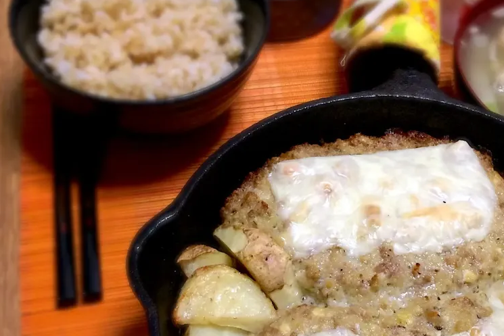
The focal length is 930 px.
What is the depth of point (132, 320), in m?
0.398
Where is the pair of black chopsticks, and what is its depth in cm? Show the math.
Position in the image: (86, 172)
Edge pixels: (75, 115), (75, 303)
Apparent size = 303 - 115 = 188 px
True size ≈ 8.6 cm
Distance from the camera = focal length × true size / apparent size = 930 × 8.6 / 188 = 42.5 cm
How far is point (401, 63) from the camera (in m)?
0.409
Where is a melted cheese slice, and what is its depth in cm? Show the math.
Position in the image: (385, 199)
Edge pixels: (277, 203), (494, 195)
Apparent size = √((494 - 277)² + (203 - 195)²) = 217 px
True size ≈ 8.5 cm
Distance from the camera = focal length × true size / apparent size = 930 × 8.5 / 217 = 36.4 cm
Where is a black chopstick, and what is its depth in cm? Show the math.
Position in the image: (63, 211)
Edge pixels: (57, 109), (67, 306)
Apparent size = √((67 - 57)² + (306 - 109)²) = 197 px
True size ≈ 8.9 cm
Distance from the camera = focal length × true size / apparent size = 930 × 8.9 / 197 = 42.0 cm
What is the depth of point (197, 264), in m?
0.354
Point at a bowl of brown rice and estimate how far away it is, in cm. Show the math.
Position in the image: (141, 29)
Edge pixels: (9, 17), (265, 39)
Apparent size = √((265 - 9)² + (39 - 17)²) = 257 px
True size ≈ 12.7 cm
Distance from the camera = focal length × true size / apparent size = 930 × 12.7 / 257 = 46.0 cm
